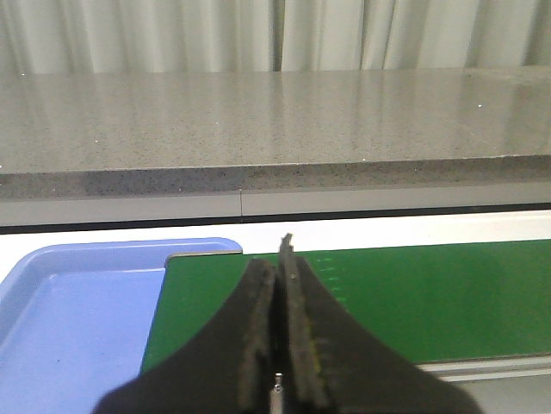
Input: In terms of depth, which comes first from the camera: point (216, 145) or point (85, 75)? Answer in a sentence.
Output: The nearer to the camera, of point (216, 145) and point (85, 75), is point (216, 145).
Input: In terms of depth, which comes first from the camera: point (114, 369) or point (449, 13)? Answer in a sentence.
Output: The nearer to the camera, of point (114, 369) and point (449, 13), is point (114, 369).
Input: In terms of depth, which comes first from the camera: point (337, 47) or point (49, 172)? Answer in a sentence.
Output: The nearer to the camera, of point (337, 47) and point (49, 172), is point (49, 172).
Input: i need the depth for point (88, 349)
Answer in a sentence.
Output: The camera is separated from point (88, 349) by 41.4 centimeters.
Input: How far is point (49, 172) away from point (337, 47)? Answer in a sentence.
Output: Going straight from point (49, 172) to point (337, 47) covers 85.1 centimeters.
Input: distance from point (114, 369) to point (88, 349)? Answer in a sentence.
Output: The straight-line distance between point (114, 369) and point (88, 349) is 4.0 centimeters.
